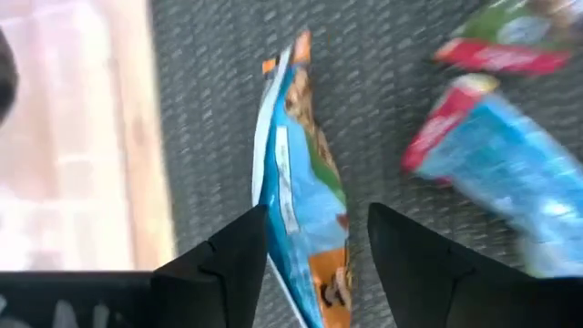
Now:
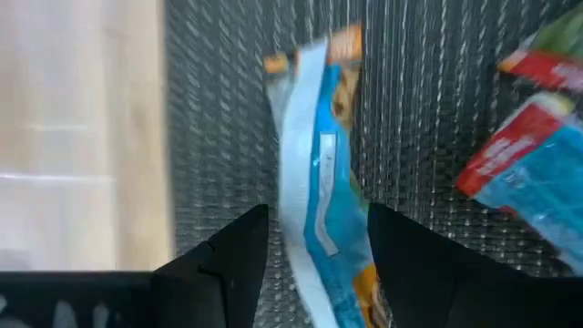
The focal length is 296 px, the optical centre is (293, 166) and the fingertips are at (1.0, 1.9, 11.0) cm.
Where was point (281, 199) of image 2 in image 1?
[255, 189]
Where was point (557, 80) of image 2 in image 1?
[482, 61]
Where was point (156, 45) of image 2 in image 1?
[148, 61]
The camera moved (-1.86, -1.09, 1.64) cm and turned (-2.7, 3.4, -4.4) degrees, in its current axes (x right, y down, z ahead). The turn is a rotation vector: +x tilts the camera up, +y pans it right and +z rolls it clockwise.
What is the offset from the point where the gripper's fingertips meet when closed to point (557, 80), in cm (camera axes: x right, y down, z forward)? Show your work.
Match in image 1: (482, 61)
Lens distortion: small
With the camera's turn undone = (482, 61) rotated by (2.7, -3.4, 4.4) degrees = (469, 63)
Parallax in x = 469 - 557 = -88 px
Pixels from centre = 469 - 293 = 176 px
Depth = (focal length · move right - pixels from centre · move ahead) / parallax = (296 · (-1.86) - 176 · 1.64) / (-88) = (-550.56 - 288.64) / (-88) = -839.2 / (-88) = 9.5 cm
Right of the camera = (x - centre x) · depth / focal length = (557 - 293) · 9.5 / 296 = 8.5 cm
Down from the camera = (y - centre y) · depth / focal length = (80 - 166) · 9.5 / 296 = -2.8 cm
Offset = (right, down, depth) - fingertips = (8.5, -2.8, 9.5) - (1.0, 1.9, 11.0) = (7.5, -4.7, -1.5) cm
Between the fingers? no
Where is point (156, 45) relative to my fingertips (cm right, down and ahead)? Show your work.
Match in image 1: (148, 61)
Lens distortion: small
With the camera's turn undone = (148, 61) rotated by (2.7, -3.4, 4.4) degrees = (132, 29)
Parallax in x = 132 - 156 = -24 px
Pixels from centre = 132 - 293 = -161 px
Depth = (focal length · move right - pixels from centre · move ahead) / parallax = (296 · (-1.86) - (-161) · 1.64) / (-24) = (-550.56 - (-264.04)) / (-24) = -286.52 / (-24) = 11.9 cm
Right of the camera = (x - centre x) · depth / focal length = (156 - 293) · 11.9 / 296 = -5.5 cm
Down from the camera = (y - centre y) · depth / focal length = (45 - 166) · 11.9 / 296 = -4.9 cm
Offset = (right, down, depth) - fingertips = (-5.5, -4.9, 11.9) - (1.0, 1.9, 11.0) = (-6.5, -6.8, 0.9) cm
Between the fingers? no
